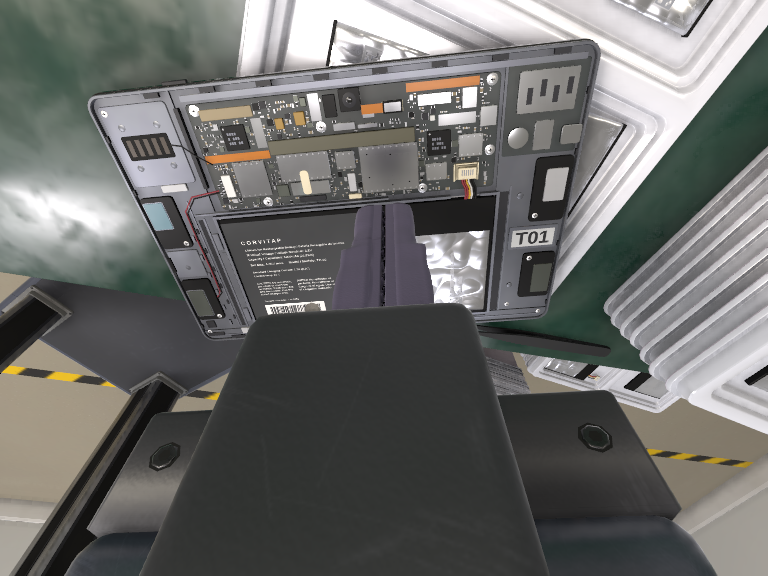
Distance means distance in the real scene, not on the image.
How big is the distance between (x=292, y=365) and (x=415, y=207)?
0.573 feet

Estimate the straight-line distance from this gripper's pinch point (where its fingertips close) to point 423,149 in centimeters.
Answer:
5.2

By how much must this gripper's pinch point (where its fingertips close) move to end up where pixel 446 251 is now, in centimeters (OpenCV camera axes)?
(3.7, 0.8, 5.8)

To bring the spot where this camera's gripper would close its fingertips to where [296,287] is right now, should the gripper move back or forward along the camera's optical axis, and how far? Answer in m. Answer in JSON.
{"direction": "forward", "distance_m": 0.074}

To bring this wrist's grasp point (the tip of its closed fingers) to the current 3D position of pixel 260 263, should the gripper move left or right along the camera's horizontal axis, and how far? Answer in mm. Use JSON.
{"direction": "left", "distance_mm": 77}

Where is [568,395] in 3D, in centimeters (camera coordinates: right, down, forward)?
(3.1, 1.8, 6.2)

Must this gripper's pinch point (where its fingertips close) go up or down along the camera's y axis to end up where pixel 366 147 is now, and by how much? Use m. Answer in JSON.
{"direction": "up", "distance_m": 0.042}

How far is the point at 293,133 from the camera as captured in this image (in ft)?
0.612

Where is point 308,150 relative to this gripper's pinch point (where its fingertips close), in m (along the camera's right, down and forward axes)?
(-0.039, -0.040, 0.023)

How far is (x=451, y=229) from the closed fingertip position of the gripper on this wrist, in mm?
63

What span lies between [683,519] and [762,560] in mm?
374

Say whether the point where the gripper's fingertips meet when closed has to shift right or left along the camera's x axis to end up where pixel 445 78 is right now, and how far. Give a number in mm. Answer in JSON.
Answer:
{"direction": "right", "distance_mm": 28}

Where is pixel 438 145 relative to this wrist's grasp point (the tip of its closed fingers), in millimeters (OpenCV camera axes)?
(27, -43, 23)

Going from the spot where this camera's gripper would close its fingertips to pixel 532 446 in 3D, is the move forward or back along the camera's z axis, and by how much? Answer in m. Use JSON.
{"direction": "back", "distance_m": 0.110}

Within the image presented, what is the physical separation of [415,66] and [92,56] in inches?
6.22

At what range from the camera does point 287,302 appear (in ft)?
0.810

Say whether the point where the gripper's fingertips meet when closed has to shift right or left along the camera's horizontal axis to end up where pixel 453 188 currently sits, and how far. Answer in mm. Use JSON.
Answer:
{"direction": "right", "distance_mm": 37}

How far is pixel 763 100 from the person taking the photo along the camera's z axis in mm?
192

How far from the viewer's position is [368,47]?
174mm

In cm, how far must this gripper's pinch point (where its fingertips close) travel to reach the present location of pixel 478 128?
7.0
